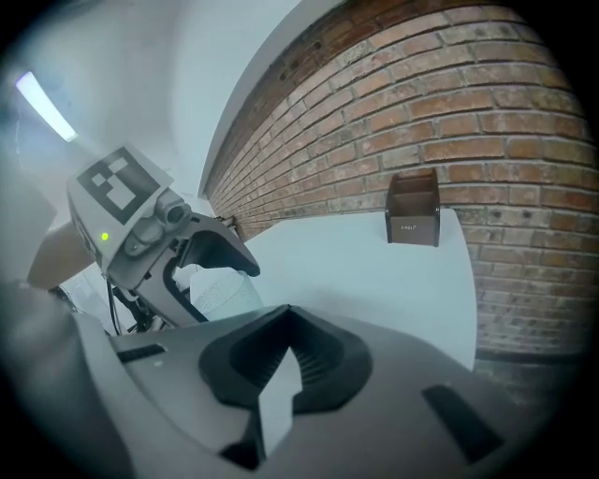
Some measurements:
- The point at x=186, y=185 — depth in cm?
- 198.2 cm
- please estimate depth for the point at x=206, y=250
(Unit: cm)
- 16.9 cm
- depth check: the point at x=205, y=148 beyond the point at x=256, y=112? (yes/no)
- Yes
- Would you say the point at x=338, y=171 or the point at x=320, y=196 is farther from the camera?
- The point at x=320, y=196
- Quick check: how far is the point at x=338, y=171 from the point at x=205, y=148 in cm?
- 103.2 cm
